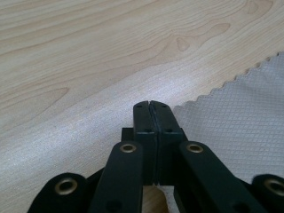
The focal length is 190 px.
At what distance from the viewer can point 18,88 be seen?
0.136m

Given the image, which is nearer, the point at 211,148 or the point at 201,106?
the point at 211,148

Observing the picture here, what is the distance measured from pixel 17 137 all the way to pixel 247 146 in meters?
0.160

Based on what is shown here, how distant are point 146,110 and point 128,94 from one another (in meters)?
0.048

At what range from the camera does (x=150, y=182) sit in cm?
8.0

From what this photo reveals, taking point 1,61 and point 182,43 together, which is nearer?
point 1,61

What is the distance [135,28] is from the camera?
17.4 cm

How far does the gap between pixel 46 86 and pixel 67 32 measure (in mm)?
54

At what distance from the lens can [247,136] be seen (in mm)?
146

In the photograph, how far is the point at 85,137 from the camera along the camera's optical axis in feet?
0.422

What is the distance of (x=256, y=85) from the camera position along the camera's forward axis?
0.166 metres

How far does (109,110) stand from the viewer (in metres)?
0.139

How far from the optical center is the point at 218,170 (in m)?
0.063

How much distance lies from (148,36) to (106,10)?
0.156 feet

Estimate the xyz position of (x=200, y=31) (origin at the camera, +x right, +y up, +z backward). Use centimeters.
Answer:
(5.4, 7.0, -18.3)

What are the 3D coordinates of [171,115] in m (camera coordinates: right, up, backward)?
(0.014, -0.004, -0.094)

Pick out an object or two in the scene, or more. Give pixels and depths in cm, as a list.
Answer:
- cloth (262, 110): 15.7 cm

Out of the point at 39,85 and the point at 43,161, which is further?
the point at 39,85
